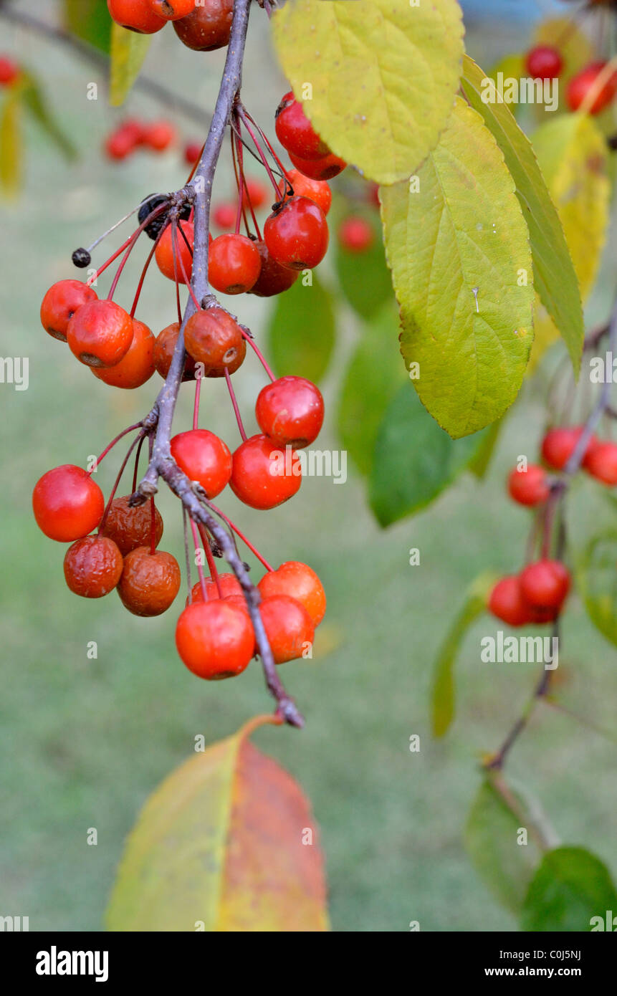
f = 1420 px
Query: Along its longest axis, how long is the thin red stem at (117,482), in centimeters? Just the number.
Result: 1.9
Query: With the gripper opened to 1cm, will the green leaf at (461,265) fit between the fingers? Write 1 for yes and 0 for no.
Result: 0
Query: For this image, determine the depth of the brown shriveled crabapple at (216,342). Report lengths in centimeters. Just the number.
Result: 22.5
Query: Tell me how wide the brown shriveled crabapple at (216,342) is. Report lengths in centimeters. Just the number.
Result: 0.9
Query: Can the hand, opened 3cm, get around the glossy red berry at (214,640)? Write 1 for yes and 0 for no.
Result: 1
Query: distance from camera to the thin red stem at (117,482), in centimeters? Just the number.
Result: 24.2
